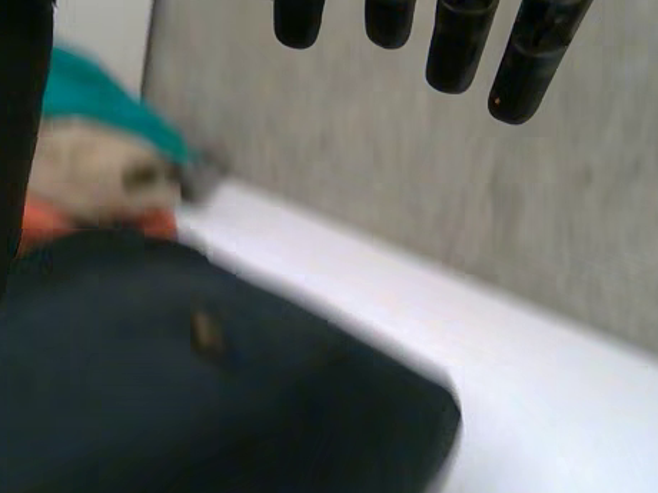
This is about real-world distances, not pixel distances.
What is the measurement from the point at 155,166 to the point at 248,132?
0.268 meters

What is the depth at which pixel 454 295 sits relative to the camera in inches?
24.65

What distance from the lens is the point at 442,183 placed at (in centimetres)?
66.0

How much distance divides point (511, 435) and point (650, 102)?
35.2 cm

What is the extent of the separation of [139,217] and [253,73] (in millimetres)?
347

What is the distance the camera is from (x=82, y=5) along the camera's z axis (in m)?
0.759

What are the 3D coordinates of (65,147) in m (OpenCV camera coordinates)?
(-0.230, -0.086, 0.473)

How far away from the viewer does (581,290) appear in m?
0.596

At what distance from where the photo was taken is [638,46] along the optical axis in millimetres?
541

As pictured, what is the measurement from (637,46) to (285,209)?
1.452ft

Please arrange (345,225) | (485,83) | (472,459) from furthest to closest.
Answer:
1. (345,225)
2. (485,83)
3. (472,459)

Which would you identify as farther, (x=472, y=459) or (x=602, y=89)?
(x=602, y=89)

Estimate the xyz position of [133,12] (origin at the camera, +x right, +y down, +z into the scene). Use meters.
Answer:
(-0.296, -0.356, 0.828)

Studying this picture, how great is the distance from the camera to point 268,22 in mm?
761

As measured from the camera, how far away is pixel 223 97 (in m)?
0.820

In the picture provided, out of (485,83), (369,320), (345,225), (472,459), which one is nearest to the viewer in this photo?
(472,459)

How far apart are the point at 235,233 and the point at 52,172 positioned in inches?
8.60

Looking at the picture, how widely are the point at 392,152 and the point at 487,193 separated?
12.3 centimetres

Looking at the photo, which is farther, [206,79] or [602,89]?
[206,79]

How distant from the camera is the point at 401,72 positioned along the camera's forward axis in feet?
2.192

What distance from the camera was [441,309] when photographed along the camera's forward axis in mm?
568

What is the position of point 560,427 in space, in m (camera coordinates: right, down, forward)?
(0.158, 0.125, 0.402)

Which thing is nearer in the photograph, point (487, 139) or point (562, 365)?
point (562, 365)
